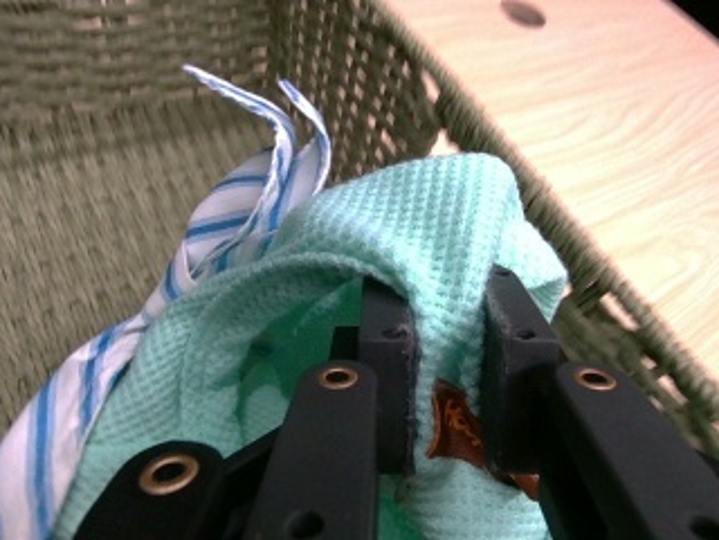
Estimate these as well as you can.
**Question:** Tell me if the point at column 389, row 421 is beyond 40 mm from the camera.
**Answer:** Yes

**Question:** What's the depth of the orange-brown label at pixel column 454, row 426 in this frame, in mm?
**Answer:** ~89 mm

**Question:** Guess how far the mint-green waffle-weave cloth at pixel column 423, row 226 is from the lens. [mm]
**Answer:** ~98 mm

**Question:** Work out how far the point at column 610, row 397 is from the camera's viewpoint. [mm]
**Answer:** ~64 mm

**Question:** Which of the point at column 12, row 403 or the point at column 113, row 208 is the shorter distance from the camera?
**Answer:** The point at column 12, row 403

